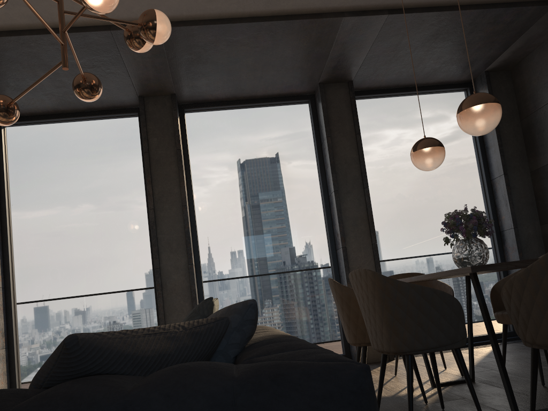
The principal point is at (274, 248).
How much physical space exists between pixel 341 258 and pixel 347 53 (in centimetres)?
203

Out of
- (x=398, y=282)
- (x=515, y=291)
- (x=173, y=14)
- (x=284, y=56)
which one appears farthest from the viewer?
(x=284, y=56)

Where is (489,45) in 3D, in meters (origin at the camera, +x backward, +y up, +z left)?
(-4.74, 2.04, -2.17)

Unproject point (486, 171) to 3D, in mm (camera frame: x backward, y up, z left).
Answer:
(-5439, 890, -2448)

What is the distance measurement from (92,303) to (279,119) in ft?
9.31

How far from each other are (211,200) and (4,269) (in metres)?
2.21

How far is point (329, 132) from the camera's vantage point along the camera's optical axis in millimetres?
5046

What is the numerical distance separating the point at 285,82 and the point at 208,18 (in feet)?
4.37

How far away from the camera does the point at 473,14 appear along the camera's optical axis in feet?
13.7

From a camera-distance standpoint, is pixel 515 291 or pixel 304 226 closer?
pixel 515 291

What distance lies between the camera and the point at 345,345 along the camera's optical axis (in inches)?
198

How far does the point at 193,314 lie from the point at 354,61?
140 inches

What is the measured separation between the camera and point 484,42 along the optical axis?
4677mm

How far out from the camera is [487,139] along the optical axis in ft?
17.8

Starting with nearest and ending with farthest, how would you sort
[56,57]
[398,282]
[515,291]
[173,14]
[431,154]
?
[515,291] → [398,282] → [431,154] → [173,14] → [56,57]

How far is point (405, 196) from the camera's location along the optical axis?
535 centimetres

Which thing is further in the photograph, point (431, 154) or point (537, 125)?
point (537, 125)

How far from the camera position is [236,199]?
516 centimetres

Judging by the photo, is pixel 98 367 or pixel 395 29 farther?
pixel 395 29

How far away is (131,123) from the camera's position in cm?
516

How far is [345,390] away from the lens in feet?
2.97

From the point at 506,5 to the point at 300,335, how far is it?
363 cm

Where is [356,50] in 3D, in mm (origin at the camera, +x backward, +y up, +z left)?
(-4524, 1898, -786)
